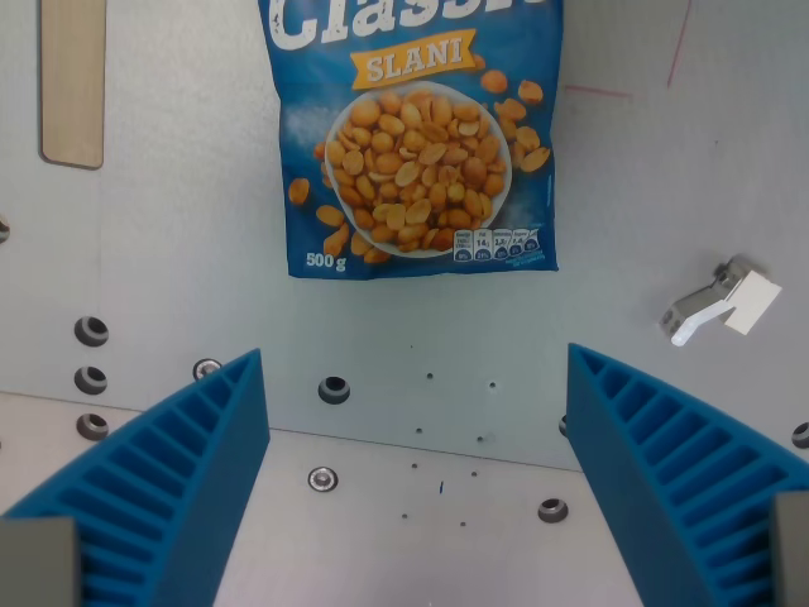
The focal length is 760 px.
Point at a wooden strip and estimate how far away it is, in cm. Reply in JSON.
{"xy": [72, 80], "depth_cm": 37.0}
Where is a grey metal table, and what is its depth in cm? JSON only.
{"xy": [177, 253], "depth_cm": 40.4}
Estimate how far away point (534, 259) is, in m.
0.381
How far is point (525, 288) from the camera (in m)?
0.414
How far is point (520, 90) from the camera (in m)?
0.331
